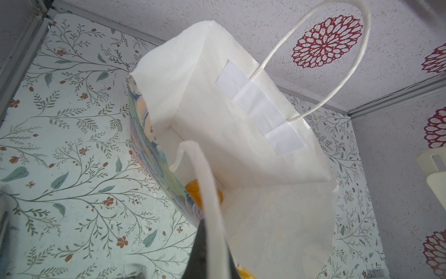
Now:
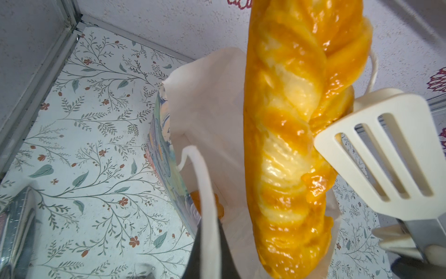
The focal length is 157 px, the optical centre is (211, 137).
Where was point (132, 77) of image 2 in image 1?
[113, 68]
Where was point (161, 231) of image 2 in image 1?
[150, 229]
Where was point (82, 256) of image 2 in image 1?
[66, 261]
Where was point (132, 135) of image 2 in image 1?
[115, 131]
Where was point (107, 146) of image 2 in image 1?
[88, 144]
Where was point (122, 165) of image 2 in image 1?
[105, 163]
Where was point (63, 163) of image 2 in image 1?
[40, 164]
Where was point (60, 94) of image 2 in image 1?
[31, 89]
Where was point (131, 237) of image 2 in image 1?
[118, 238]
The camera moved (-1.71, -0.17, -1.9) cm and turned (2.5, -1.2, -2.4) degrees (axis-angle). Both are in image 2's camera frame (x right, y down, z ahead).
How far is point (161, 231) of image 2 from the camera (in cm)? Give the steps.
In image 1: (150, 229)
Lens distortion: small, but non-square pixels can throw off triangulation
Estimated depth: about 33.0 cm
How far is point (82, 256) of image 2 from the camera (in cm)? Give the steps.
In image 1: (66, 261)
Lens distortion: small, but non-square pixels can throw off triangulation
Estimated depth: about 27.5 cm
